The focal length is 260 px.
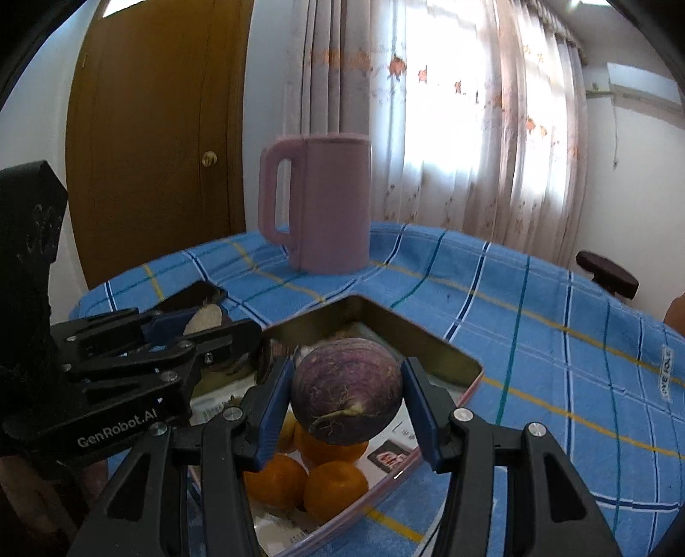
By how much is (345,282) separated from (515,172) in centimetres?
143.1

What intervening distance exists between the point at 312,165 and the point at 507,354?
346 millimetres

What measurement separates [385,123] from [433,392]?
42.94 inches

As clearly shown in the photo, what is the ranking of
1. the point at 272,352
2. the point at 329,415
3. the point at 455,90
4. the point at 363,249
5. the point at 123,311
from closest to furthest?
the point at 329,415, the point at 123,311, the point at 272,352, the point at 363,249, the point at 455,90

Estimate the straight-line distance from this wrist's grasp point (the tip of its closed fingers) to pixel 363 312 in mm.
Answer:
139

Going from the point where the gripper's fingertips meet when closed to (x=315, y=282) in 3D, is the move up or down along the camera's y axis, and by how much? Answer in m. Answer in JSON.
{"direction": "up", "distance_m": 0.055}

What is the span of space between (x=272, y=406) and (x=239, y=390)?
139 millimetres

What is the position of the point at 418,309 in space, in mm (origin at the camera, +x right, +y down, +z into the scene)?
(93, 18, 323)

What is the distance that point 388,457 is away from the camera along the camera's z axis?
6.04 inches

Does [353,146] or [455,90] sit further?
[455,90]

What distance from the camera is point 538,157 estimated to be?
1.201 m

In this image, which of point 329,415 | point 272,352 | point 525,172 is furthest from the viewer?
point 525,172

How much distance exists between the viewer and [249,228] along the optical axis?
1.010m

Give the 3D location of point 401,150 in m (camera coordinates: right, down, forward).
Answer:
(0.228, -0.591, 0.941)

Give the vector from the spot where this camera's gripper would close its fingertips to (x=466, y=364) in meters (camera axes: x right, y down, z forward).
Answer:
(0.093, 0.018, 0.055)

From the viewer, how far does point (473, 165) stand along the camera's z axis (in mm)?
1118

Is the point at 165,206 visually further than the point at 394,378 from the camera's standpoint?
Yes

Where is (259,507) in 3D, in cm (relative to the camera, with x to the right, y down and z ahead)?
(-5.3, 12.9, 11.5)

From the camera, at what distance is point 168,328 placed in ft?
0.430

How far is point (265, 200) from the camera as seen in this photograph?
336mm

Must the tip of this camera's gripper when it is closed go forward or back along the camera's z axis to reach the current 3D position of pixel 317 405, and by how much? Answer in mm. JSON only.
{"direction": "back", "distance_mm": 39}

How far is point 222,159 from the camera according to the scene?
0.845m

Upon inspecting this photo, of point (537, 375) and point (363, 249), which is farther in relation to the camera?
point (363, 249)

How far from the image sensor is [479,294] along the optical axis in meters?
0.348

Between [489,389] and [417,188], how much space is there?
106.9 centimetres

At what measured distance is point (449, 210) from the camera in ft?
3.805

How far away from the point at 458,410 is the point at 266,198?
0.344 m
